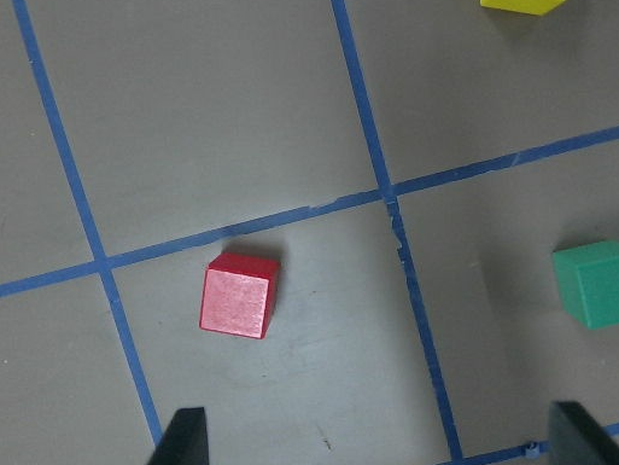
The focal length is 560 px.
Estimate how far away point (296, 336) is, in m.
0.456
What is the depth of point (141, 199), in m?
0.444
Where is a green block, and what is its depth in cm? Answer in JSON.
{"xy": [605, 286], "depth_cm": 39.1}
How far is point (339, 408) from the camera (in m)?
0.463
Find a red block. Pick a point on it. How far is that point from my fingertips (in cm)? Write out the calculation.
Where the fingertips would meet: pixel (373, 416), depth ≈ 16.0 cm
Red block: pixel (239, 283), depth ≈ 39.9 cm
Ahead = object depth - fingertip depth = 39.9 - 16.0 = 23.9 cm
Right of the fingertips ≈ -7.7 cm
Down from the fingertips ≈ -1.0 cm
Straight-line distance = √(ahead² + right² + down²) = √(23.9² + (-7.7)² + (-1.0)²) = 25.1 cm
